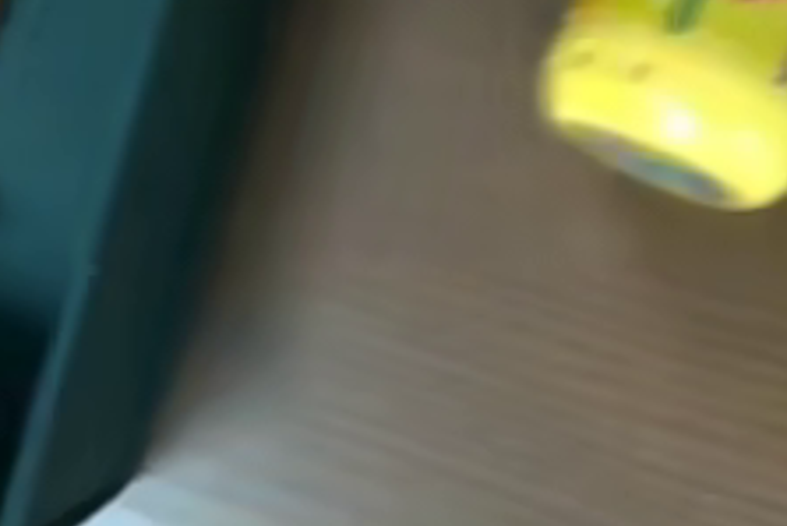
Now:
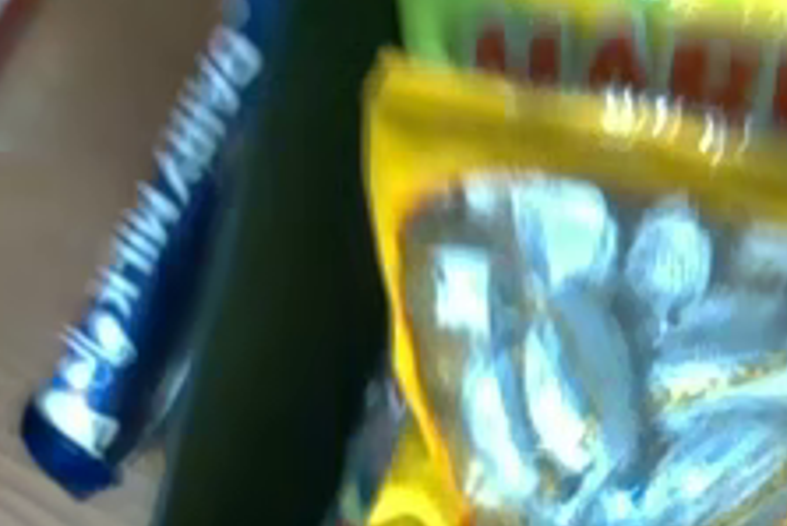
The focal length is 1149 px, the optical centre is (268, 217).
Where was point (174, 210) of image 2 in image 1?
out of view
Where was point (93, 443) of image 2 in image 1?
out of view
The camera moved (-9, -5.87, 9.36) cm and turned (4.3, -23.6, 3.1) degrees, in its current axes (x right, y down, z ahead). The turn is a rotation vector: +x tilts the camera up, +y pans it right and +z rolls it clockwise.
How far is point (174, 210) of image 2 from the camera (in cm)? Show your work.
Match in image 1: out of view, so can't triangulate
Depth ≈ 27.5 cm
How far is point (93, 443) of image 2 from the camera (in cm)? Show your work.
Match in image 1: out of view, so can't triangulate
Depth ≈ 28.4 cm
